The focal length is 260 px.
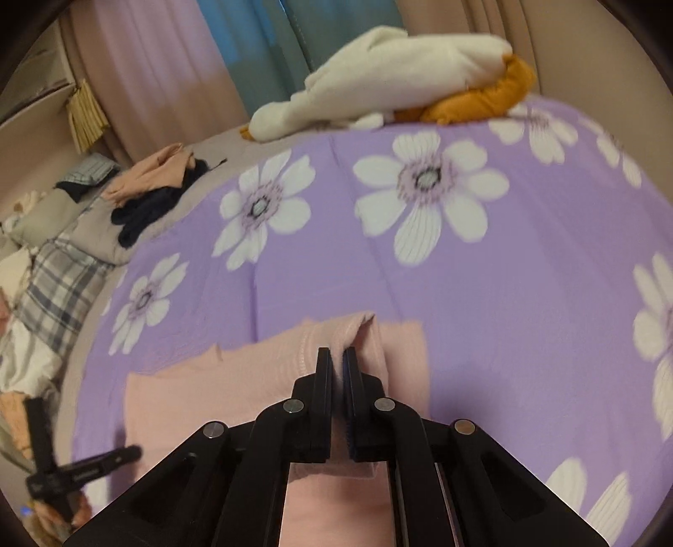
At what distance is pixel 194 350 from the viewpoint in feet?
1.01

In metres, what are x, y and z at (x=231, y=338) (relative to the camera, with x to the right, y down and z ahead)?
(-0.129, 0.061, 0.301)

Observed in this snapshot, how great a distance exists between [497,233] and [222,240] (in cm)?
46.0

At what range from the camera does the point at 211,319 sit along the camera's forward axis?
0.34 metres

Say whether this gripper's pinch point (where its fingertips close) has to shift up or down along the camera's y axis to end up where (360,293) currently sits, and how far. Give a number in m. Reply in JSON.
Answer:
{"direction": "up", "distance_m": 0.032}

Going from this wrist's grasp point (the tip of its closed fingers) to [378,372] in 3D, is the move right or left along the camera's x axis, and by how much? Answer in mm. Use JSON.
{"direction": "right", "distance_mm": 22}

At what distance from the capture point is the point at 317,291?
306 millimetres

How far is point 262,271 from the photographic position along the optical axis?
0.36 m

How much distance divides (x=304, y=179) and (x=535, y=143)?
1.432ft

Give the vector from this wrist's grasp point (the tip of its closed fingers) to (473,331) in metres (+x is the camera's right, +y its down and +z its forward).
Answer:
(0.125, 0.001, 0.081)

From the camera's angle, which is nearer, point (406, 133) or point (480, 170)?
point (480, 170)

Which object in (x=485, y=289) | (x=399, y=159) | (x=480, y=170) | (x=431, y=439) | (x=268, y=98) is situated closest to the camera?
(x=431, y=439)

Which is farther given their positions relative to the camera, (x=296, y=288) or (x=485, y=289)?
(x=296, y=288)

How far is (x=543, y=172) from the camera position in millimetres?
281

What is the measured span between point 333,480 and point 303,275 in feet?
0.79

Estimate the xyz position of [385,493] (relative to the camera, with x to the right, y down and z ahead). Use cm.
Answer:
(3.7, 15.0, 14.6)

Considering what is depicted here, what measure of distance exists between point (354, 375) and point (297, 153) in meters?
0.47

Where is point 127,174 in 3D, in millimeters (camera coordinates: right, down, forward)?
(-599, -331, 512)

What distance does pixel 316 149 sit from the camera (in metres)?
0.43

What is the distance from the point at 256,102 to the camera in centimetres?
94.9

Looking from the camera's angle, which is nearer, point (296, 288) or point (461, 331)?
point (461, 331)

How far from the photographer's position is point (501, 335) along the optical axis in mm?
196

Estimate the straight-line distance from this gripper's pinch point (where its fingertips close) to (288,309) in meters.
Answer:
0.18

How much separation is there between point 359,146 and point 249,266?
281 mm

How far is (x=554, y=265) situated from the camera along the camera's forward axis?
208 mm

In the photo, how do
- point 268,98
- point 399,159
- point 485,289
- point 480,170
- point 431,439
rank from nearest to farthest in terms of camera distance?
point 431,439, point 485,289, point 480,170, point 399,159, point 268,98

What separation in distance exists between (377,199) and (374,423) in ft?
1.08
